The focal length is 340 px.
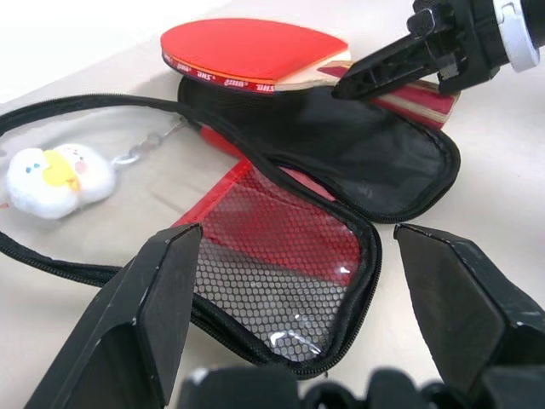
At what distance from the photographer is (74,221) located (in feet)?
0.745

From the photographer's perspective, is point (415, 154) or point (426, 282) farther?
point (415, 154)

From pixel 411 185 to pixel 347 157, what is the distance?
0.052 m

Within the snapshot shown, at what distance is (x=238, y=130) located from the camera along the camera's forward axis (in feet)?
0.888

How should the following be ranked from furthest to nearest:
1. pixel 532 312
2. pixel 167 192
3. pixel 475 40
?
pixel 167 192
pixel 475 40
pixel 532 312

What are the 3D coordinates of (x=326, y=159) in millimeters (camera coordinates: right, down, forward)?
(42, -36, 259)

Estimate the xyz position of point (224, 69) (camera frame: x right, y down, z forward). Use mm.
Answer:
(-36, -103, 252)

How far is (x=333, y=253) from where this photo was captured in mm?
197

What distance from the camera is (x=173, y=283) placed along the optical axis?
2.92 inches

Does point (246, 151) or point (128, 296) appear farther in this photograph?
point (246, 151)

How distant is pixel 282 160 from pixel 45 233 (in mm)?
169

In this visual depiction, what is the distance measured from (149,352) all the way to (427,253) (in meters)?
0.068

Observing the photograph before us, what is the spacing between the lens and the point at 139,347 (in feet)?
0.197

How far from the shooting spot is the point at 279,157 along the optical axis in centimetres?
25.3

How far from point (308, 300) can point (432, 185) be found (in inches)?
5.16

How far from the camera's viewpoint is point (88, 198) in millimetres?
224

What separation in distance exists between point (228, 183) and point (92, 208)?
0.323ft

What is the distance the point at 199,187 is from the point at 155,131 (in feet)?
0.262

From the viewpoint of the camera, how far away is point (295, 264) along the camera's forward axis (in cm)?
19.2

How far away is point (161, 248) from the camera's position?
0.244 feet

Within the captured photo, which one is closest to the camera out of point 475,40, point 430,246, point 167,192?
point 430,246

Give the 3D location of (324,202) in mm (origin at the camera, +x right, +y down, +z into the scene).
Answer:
(34, -2, 221)

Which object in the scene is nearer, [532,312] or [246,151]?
[532,312]
